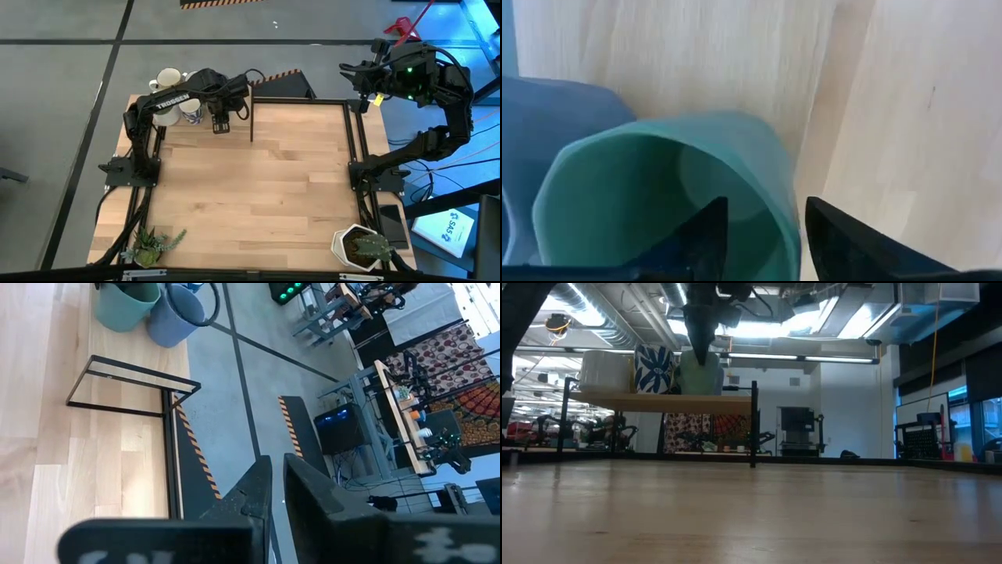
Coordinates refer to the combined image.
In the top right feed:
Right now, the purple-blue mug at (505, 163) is 8.9 cm from the gripper tips.
